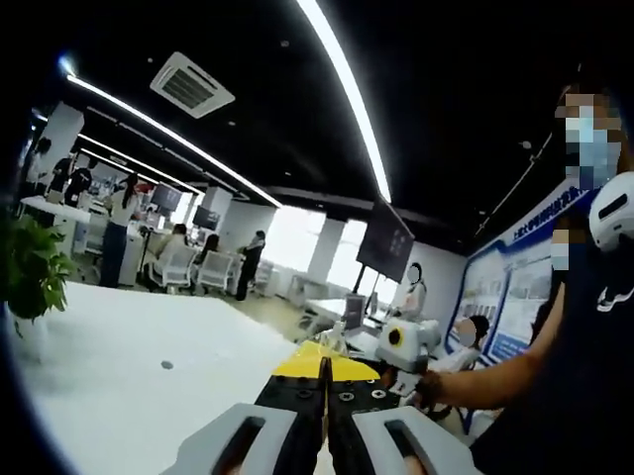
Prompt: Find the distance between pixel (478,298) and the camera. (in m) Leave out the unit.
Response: 2.52

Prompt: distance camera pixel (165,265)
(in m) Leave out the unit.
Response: 1.89

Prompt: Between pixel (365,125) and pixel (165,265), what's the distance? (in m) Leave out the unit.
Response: 2.56

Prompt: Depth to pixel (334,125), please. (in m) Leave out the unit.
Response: 2.11

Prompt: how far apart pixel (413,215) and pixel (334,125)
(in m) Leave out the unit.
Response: 2.29

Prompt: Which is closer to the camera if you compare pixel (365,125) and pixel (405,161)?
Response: pixel (365,125)

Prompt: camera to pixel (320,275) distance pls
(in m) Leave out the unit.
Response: 4.82

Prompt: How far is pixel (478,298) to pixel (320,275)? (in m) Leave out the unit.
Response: 3.37

